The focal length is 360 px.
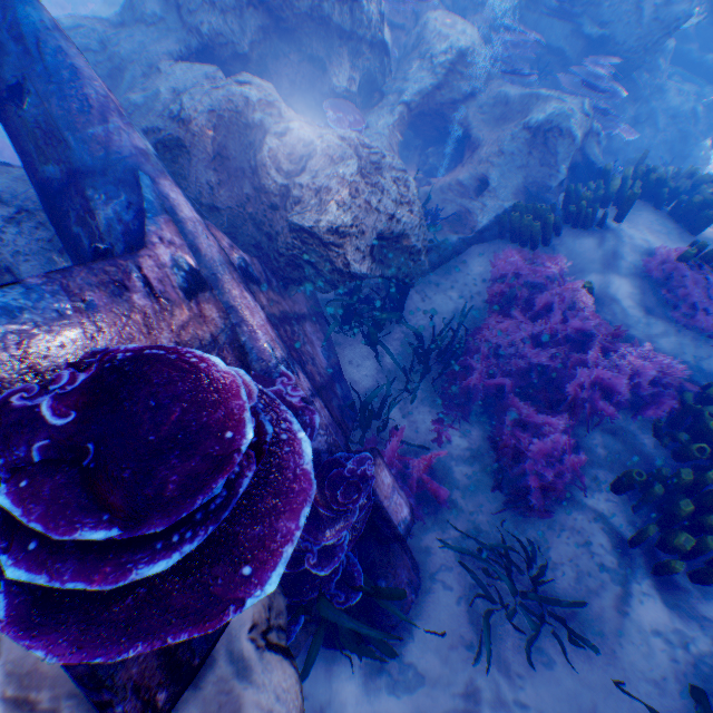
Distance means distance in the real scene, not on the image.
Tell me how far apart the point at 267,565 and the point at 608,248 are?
23.3 ft

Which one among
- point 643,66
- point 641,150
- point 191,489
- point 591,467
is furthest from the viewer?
point 641,150

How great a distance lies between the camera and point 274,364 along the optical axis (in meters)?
3.70

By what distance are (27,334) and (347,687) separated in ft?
14.6

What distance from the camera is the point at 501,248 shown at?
6672 millimetres

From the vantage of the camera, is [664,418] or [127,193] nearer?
[127,193]

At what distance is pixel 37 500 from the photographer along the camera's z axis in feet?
5.27

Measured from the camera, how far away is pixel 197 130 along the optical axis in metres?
4.24

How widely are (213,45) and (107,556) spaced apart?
7326mm

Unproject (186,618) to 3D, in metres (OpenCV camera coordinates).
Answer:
(-0.88, 1.35, 1.84)

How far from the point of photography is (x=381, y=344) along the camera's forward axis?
5887mm

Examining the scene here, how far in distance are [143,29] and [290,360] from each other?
6535 mm

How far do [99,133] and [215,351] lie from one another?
247 cm

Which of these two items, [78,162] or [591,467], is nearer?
[78,162]

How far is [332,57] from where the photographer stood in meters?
6.30

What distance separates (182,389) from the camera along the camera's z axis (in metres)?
1.93

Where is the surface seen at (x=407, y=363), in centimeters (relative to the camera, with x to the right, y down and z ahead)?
(87, 12, 614)

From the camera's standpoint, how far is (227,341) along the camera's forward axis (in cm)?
343

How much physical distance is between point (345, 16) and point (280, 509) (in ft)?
24.7

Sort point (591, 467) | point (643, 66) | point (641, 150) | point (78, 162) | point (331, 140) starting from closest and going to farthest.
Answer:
point (78, 162) < point (331, 140) < point (591, 467) < point (643, 66) < point (641, 150)

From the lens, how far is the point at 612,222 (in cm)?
660

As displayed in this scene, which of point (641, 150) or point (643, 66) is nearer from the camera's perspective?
point (643, 66)

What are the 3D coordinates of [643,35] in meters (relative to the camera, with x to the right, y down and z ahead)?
(6.56, -7.35, 8.16)
